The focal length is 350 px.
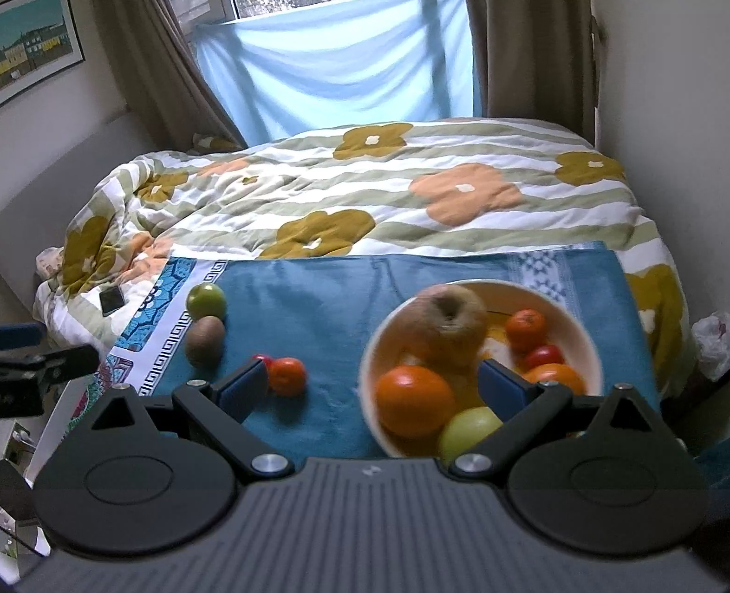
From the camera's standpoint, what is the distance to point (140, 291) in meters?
0.840

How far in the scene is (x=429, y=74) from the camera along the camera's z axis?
1308 mm

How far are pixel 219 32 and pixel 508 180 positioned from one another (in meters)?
1.523

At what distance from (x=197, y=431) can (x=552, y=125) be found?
4.770ft

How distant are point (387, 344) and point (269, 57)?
5.330 ft

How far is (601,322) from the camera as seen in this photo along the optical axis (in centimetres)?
29.4

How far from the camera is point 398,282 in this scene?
40.0cm

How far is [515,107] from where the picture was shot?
3.899ft

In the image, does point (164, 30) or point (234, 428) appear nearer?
point (234, 428)

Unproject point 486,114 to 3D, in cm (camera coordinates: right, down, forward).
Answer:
(52.8, -78.1, 128.2)

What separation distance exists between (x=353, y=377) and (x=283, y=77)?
1599 mm

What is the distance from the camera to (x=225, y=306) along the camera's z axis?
0.403 metres

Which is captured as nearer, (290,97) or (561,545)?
(561,545)

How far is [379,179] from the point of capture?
95.7cm

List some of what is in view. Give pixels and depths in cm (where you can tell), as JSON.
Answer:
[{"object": "cream bowl", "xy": [575, 321], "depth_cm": 27.1}, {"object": "mandarin", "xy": [287, 376], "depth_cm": 30.5}, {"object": "plastic bag", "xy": [714, 339]}, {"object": "large brown apple", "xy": [445, 325], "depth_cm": 26.6}, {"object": "green apple", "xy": [470, 432], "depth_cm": 21.3}]

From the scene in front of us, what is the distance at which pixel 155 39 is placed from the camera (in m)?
1.095

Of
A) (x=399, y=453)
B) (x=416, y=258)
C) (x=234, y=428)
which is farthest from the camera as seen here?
(x=416, y=258)

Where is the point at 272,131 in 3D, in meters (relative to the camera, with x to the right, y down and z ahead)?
(-0.486, -0.854, 1.613)
